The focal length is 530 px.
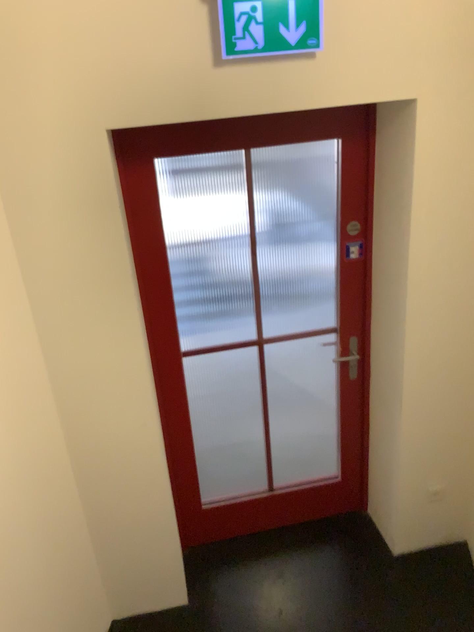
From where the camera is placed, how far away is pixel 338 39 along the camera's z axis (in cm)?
166

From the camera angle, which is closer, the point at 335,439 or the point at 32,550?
the point at 32,550

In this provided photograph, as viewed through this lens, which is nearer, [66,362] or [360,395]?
[66,362]

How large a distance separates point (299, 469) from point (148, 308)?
5.58 ft

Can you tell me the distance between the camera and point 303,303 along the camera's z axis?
356cm

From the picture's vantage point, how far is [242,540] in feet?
9.20

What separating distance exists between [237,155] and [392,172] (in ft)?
1.96

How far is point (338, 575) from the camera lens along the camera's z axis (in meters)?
2.57

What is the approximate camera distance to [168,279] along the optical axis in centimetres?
226

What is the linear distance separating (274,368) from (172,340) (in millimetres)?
1488

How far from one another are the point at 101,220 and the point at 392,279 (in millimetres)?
1152

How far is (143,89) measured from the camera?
5.29 ft

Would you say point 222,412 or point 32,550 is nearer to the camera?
point 32,550

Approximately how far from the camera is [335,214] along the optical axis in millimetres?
2287

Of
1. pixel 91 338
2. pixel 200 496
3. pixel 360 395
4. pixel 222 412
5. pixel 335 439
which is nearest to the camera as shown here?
pixel 91 338

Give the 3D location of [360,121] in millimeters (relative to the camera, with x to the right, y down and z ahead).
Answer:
(483, -762, 2102)

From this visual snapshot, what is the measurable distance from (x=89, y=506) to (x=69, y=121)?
4.85 ft

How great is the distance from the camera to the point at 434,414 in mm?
2348

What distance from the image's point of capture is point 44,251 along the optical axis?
174 centimetres

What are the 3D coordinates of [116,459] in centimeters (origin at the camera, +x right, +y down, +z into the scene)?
(-48, 57, 211)

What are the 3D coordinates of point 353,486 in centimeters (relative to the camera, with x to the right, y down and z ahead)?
(62, 92, 286)

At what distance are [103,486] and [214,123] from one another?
1486mm

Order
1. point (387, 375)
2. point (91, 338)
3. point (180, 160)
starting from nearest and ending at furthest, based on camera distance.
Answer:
point (91, 338)
point (180, 160)
point (387, 375)
